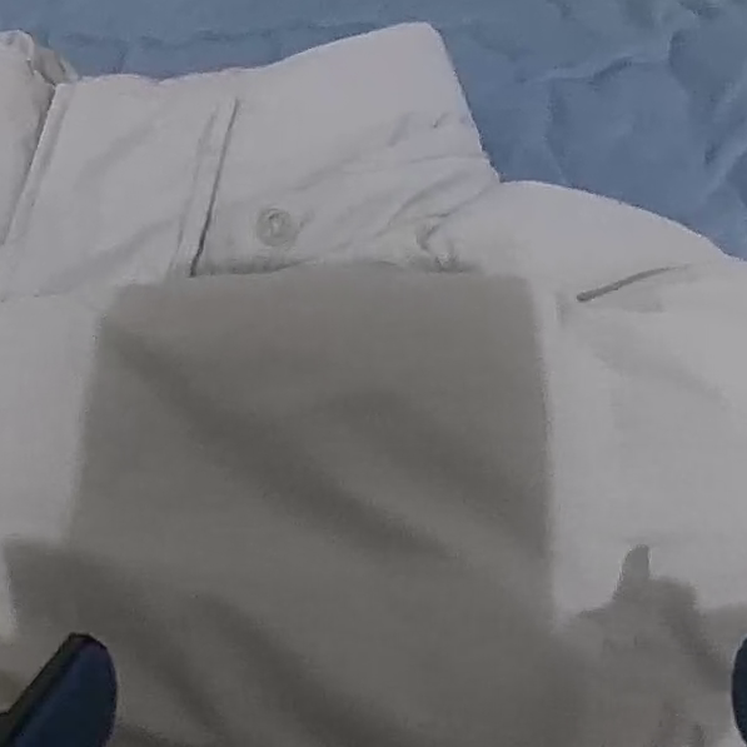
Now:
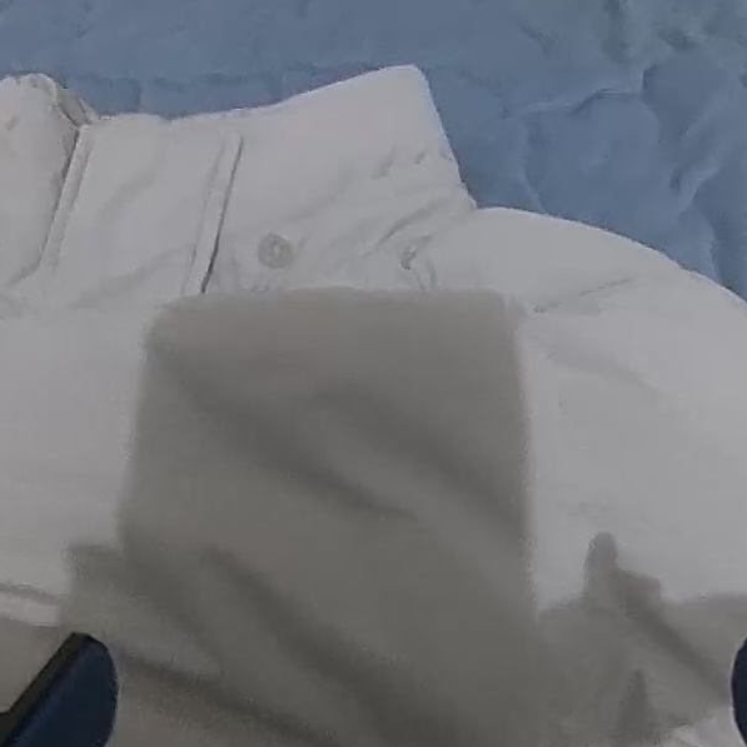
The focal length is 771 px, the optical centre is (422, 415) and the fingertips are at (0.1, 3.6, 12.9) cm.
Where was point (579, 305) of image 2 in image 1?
[629, 296]
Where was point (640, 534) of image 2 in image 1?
[681, 552]
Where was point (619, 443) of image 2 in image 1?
[672, 454]
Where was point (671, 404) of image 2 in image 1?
[730, 411]
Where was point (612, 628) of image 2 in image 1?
[662, 672]
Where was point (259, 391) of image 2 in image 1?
[254, 392]
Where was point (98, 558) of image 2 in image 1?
[69, 594]
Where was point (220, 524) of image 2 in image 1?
[210, 554]
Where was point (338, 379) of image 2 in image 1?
[343, 376]
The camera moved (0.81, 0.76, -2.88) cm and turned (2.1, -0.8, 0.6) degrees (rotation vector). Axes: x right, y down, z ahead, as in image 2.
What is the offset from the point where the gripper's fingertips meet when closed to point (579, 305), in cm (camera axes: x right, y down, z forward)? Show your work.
Match in image 1: (629, 296)
Lens distortion: small
Without the rotation = (629, 296) rotated by (-2.1, 0.8, -0.6) degrees = (638, 322)
Shift in x = 638 - 579 = 59 px
Pixels from centre = 638 - 422 = 216 px
Depth = (focal length * move right - pixels from centre * move ahead) / shift = (771 * 0.81 - 216 * (-2.88)) / 59 = (624.51 - (-622.08)) / 59 = 1246.59 / 59 = 21.1 cm
Right of the camera = (x - centre x) * depth / focal length = (579 - 422) * 21.1 / 771 = 4.3 cm
Down from the camera = (y - centre y) * depth / focal length = (305 - 415) * 21.1 / 771 = -3.0 cm
Offset = (right, down, depth) - fingertips = (4.3, -3.0, 21.1) - (0.1, 3.6, 12.9) = (4.2, -6.6, 8.2) cm
Would closing now pinch that exact spot? no
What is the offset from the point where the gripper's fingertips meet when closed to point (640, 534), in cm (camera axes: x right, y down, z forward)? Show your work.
Match in image 1: (681, 552)
Lens distortion: too large to triangulate
Estimated depth ≈ 17.7 cm
Right of the camera ≈ 5.2 cm
Down from the camera ≈ 2.8 cm
Offset = (right, down, depth) - fingertips = (5.2, 2.8, 17.7) - (0.1, 3.6, 12.9) = (5.1, -0.8, 4.8) cm
Would closing now pinch that exact spot? no
